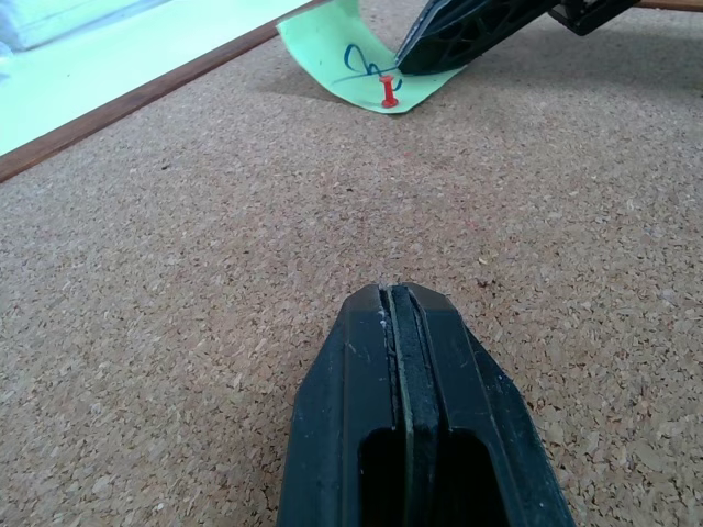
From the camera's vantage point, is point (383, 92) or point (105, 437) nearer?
point (105, 437)

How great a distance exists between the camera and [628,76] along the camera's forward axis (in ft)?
0.614

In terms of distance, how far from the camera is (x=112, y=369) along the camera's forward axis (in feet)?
0.361

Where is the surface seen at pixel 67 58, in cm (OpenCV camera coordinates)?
(-18.9, -13.8, 28.7)

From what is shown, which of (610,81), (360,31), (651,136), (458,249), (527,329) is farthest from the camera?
(360,31)

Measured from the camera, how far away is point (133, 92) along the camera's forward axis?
0.221 m

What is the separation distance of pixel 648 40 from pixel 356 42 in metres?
0.143

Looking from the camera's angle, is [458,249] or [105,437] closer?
[105,437]

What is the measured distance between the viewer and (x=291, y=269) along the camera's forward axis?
0.128 metres

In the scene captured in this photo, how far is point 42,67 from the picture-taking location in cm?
28.0

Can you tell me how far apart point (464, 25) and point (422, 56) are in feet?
0.069

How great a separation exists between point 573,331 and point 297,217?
0.287ft

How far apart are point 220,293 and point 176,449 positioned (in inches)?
1.73

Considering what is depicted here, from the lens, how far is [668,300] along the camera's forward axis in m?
0.107

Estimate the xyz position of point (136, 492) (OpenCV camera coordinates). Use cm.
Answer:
(-4.4, 4.7, 8.9)

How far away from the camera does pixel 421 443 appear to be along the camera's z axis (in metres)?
0.060

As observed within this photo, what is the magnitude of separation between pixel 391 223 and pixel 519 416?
0.082m

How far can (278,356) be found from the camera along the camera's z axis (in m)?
0.108

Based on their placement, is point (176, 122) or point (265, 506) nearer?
point (265, 506)

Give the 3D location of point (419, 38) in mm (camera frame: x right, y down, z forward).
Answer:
(30, -99, 189)

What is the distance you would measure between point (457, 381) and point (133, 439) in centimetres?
7.5

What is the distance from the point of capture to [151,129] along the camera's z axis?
0.198 m

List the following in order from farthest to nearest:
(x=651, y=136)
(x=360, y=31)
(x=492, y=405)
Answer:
1. (x=360, y=31)
2. (x=651, y=136)
3. (x=492, y=405)
